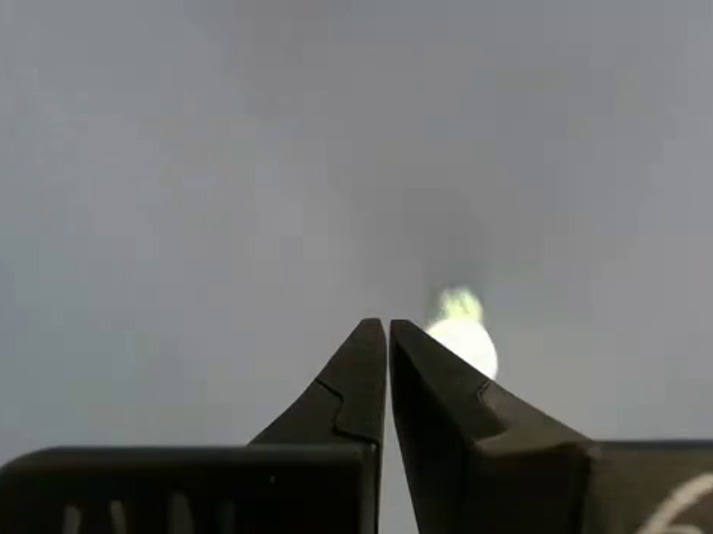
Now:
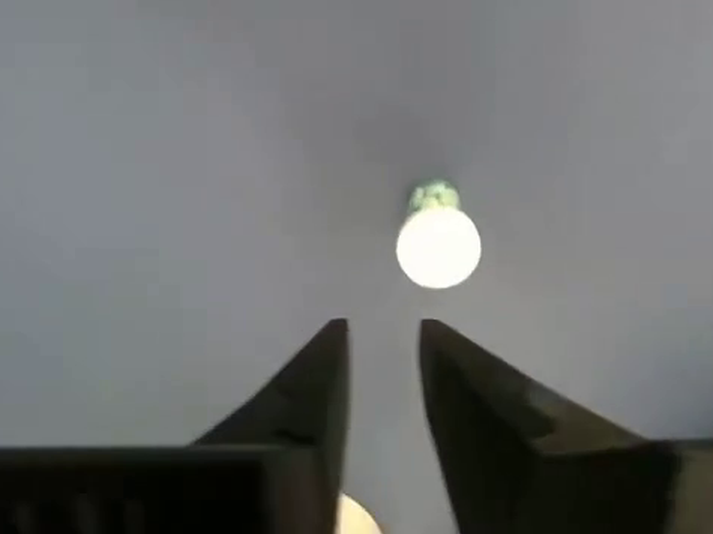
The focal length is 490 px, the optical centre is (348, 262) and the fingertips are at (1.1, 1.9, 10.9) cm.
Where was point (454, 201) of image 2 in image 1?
[477, 312]
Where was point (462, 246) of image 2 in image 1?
[480, 351]
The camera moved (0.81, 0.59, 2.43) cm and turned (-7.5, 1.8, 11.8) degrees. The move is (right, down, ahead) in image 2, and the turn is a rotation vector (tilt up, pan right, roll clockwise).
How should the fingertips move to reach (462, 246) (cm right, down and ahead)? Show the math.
In image 1: (480, 351)
Lens distortion: small, but the parallax is too slight for a reliable depth
Depth by eye ~ 15.4 cm
Right of the camera = (x - centre x) * depth / focal length = (462 - 348) * 15.4 / 490 = 3.6 cm
Down from the camera = (y - centre y) * depth / focal length = (246 - 262) * 15.4 / 490 = -0.5 cm
From the fingertips = (right, down, depth) - fingertips = (3.6, -0.5, 15.4) - (1.1, 1.9, 10.9) = (2.5, -2.4, 4.5) cm
Would the fingertips close on that exact spot? no
